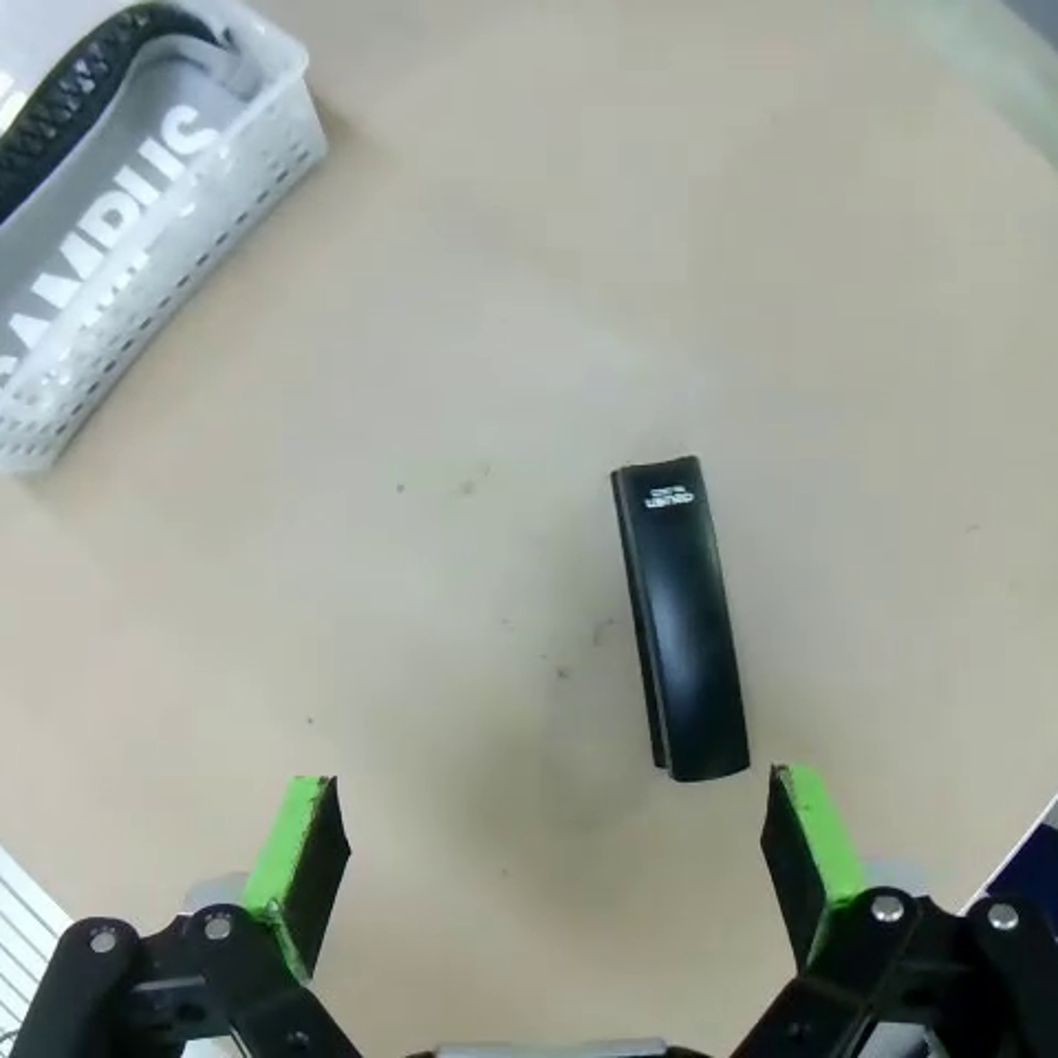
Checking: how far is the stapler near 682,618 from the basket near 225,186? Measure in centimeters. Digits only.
23.4
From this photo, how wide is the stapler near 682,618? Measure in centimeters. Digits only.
3.2
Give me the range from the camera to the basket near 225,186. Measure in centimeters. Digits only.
27.3
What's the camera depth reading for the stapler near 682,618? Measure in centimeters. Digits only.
26.4
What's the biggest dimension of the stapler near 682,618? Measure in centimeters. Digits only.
11.1
